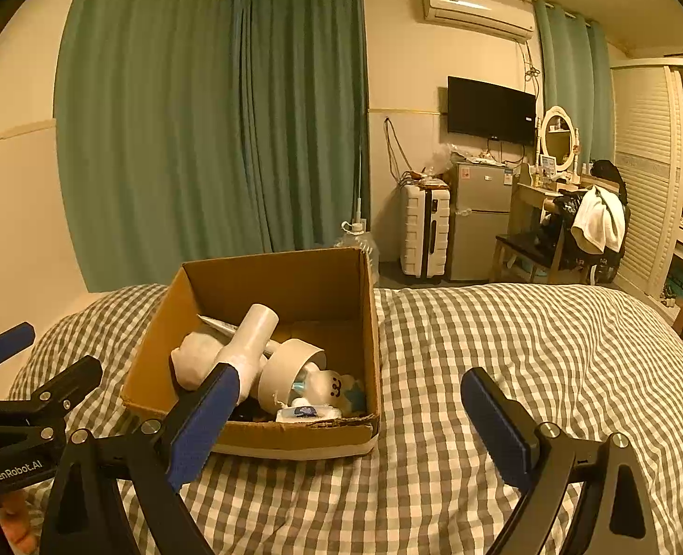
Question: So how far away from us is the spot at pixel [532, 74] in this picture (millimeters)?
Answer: 1416 mm

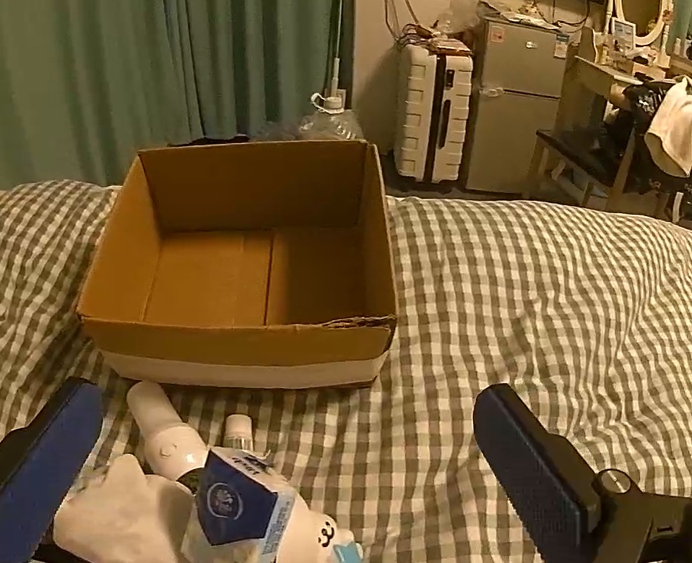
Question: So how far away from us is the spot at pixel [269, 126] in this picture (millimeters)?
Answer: 2076 mm

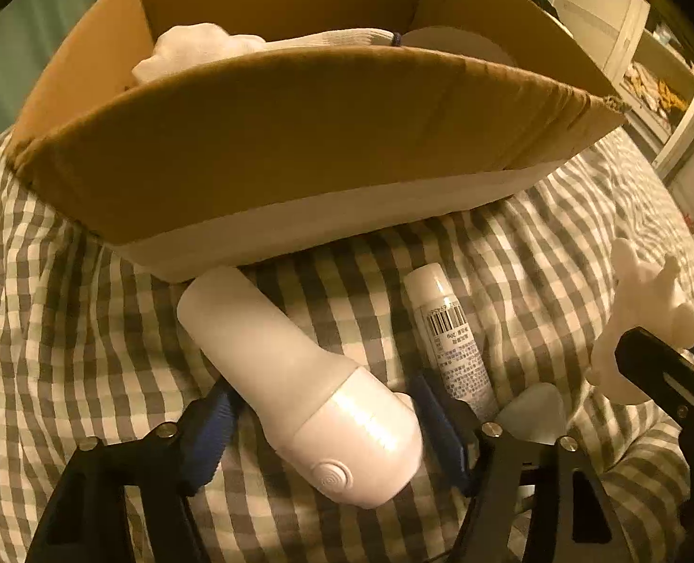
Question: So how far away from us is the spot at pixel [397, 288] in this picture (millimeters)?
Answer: 129 mm

